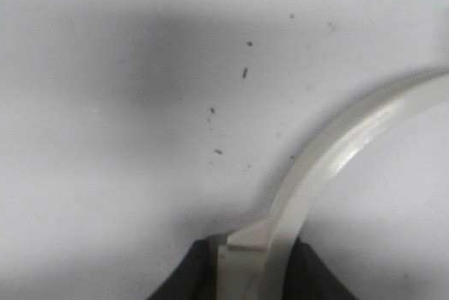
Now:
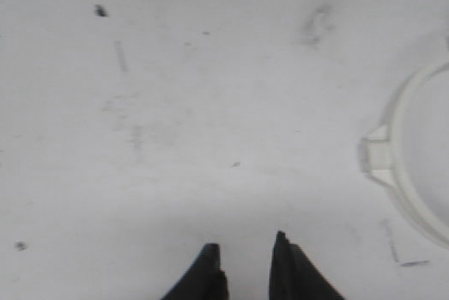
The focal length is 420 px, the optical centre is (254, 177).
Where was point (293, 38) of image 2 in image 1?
out of view
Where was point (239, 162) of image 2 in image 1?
out of view
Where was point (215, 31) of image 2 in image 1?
out of view
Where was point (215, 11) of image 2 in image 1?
out of view
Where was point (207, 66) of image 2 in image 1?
out of view
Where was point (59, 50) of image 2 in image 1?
out of view
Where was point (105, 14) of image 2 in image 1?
out of view
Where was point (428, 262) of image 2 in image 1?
out of view
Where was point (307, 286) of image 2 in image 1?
on the gripper
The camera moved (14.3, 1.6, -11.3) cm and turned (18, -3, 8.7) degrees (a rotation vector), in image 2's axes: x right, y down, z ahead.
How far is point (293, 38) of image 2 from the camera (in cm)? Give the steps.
In image 1: out of view, so can't triangulate
Depth ≈ 25.7 cm
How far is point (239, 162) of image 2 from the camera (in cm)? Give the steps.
In image 1: out of view, so can't triangulate
Depth ≈ 24.3 cm
